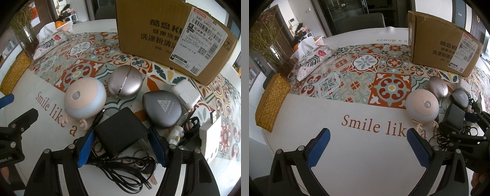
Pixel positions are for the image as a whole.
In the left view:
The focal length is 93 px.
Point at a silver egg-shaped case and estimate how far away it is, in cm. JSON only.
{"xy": [125, 82], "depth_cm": 13.0}
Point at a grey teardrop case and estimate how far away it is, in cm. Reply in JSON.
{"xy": [162, 109], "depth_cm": 10.9}
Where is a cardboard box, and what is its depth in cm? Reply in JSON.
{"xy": [166, 37], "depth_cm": 12.4}
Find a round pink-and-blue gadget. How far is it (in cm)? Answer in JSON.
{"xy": [85, 100], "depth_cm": 11.6}
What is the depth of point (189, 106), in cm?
10.7
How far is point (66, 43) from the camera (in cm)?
29.8
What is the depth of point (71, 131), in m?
0.130
